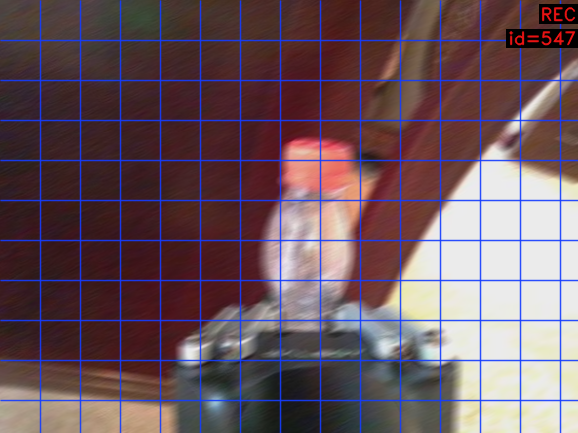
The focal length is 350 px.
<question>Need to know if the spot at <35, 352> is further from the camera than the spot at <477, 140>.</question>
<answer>Yes</answer>
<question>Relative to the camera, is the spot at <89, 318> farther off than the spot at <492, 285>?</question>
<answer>No</answer>
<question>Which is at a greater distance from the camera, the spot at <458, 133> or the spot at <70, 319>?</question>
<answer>The spot at <70, 319></answer>
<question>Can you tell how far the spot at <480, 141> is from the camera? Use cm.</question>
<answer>Around 30.9 centimetres</answer>
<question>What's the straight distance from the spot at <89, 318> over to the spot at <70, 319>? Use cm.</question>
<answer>Around 2.4 centimetres</answer>
